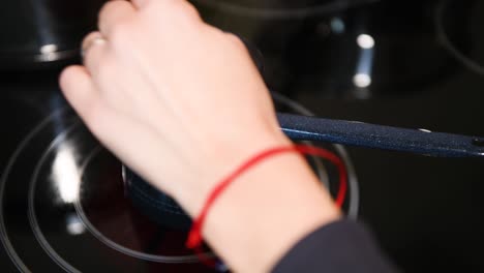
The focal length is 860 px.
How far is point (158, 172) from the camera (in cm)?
39.2
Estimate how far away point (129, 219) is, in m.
0.499
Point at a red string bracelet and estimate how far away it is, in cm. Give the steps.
Pixel: (246, 165)
Opposite edges: (188, 234), (333, 153)
Span in the image = √((333 - 188)² + (234 - 153)²) = 166 px
True span ≈ 7.3 cm
Depth = focal length × true span / span in the image = 860 × 7.3 / 166 = 37.8 cm
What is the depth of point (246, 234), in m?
0.368
